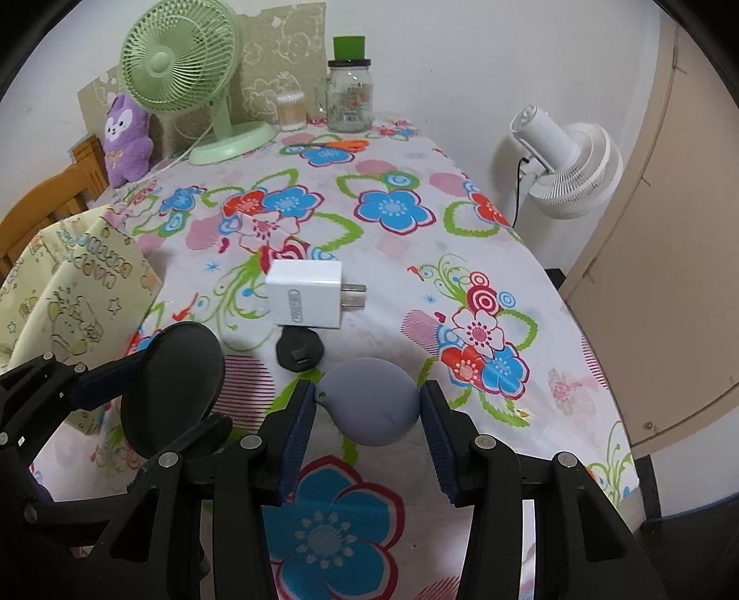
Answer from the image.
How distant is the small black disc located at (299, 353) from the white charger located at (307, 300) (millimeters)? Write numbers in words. Thirty-four millimetres.
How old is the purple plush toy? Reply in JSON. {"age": null, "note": "can't tell from the photo"}
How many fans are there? There are two fans.
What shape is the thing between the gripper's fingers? It is rounded, roughly oval.
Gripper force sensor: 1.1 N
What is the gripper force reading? 1.1 N
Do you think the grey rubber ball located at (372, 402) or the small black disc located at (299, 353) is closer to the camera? The grey rubber ball.
